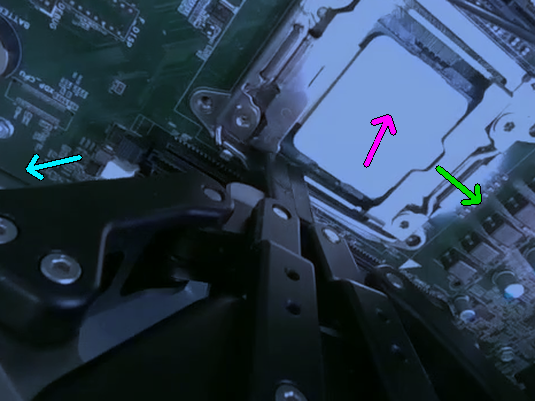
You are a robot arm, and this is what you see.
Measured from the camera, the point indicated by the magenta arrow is 5.7 in away.
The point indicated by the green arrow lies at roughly 6.7 in from the camera.
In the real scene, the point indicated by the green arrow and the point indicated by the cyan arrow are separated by 6.4 in, point to point.
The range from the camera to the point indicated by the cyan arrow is 6.3 in.
